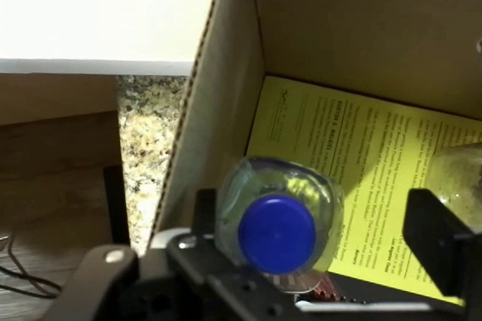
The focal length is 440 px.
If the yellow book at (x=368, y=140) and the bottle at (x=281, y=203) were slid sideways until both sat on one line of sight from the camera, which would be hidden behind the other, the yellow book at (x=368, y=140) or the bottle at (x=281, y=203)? the yellow book
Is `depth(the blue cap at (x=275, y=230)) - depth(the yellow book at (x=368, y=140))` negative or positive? negative
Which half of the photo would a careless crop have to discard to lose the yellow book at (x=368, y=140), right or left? right
